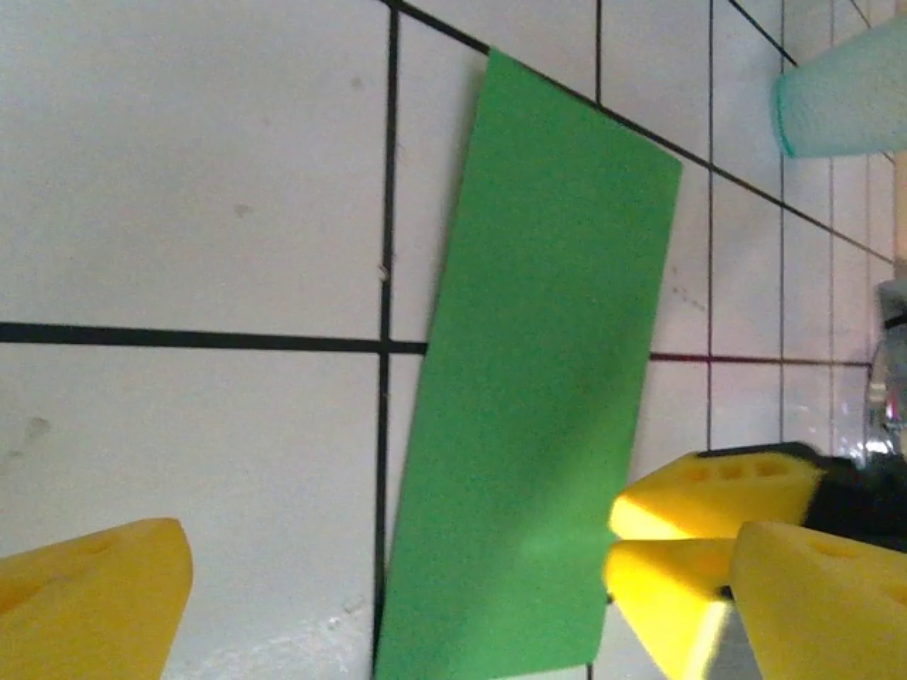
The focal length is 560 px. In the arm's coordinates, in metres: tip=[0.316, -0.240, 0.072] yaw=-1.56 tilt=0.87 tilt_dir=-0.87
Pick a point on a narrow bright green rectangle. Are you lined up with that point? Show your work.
Narrow bright green rectangle: pixel (539, 383)
Going straight down, the gripper lands at: (289, 488)
Gap right in the picture ≈ 0.093 m
Gap up in the picture ≈ 0.025 m
Picture right, in the arm's axes = (cos(yaw), sin(yaw)) = (cos(-1.56), sin(-1.56)) = (0.011, -1.000)
Picture up, in the arm's axes = (-sin(yaw), cos(yaw)) = (1.000, 0.011)
Move = gap right × picture right + gap up × picture up = 0.093 × (0.011, -1.000) + 0.025 × (1.000, 0.011) = (0.026, -0.093) m
New position = tip + move = (0.316, -0.240) + (0.026, -0.093) = (0.342, -0.333) m
Length of the move = √(0.026² + (-0.093)²) = 0.097 m
Lined up (within 0.02 m)? 0.097 ≥ 0.02, so no
